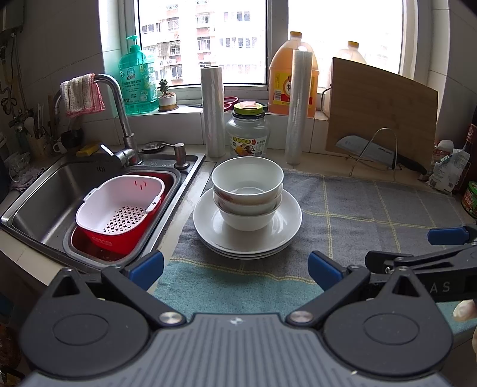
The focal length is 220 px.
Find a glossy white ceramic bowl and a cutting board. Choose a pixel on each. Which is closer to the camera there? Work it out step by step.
Glossy white ceramic bowl: at (250, 180), depth ≈ 37.6 cm
Cutting board: at (370, 98), depth ≈ 45.3 cm
Compare the depths: 37.6 < 45.3
Answer: glossy white ceramic bowl
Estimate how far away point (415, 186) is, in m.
0.499
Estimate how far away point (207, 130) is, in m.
0.570
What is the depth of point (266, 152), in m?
0.632
